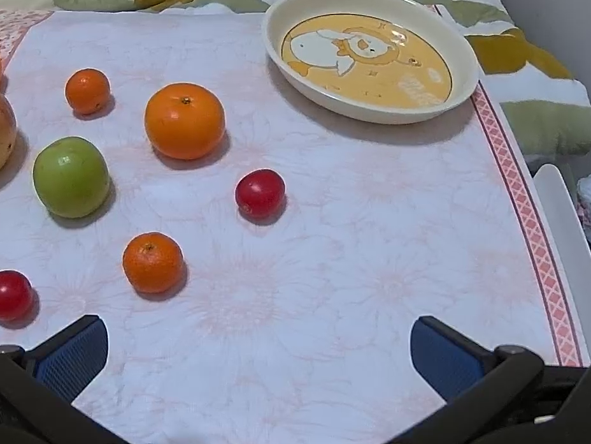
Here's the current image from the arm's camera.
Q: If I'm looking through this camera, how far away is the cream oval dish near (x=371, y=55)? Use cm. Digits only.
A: 43.4
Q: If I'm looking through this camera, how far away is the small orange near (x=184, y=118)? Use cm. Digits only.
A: 32.4
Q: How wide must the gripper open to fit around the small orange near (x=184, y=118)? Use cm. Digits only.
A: 5.7
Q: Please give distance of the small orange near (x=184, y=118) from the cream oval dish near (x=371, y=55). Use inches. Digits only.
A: 8.4
